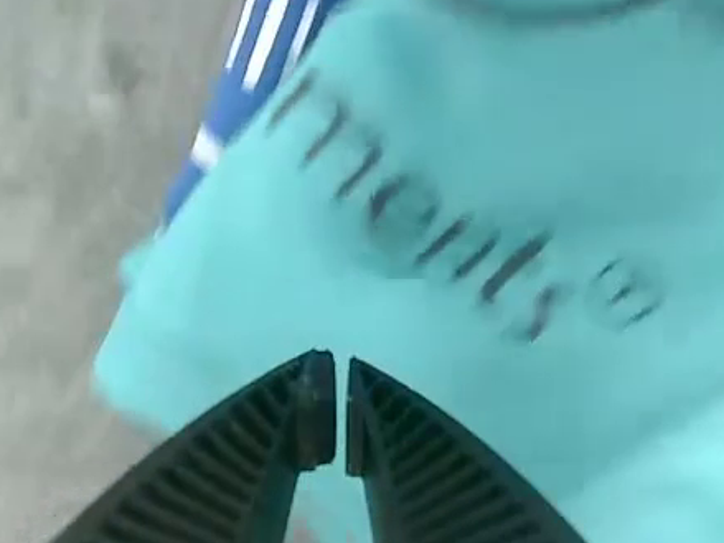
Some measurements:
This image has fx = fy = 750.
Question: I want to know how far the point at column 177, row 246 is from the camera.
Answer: 16.1 centimetres.

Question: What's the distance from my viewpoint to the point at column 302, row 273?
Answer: 16.0 centimetres.

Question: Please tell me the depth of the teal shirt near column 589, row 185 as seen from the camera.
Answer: 15.4 centimetres.

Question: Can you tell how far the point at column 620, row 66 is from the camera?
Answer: 14.7 centimetres.

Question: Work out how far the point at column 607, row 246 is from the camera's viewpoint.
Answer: 15.7 centimetres.

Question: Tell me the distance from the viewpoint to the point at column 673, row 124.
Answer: 14.9 centimetres.

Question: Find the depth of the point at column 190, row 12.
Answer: 19.0 centimetres.

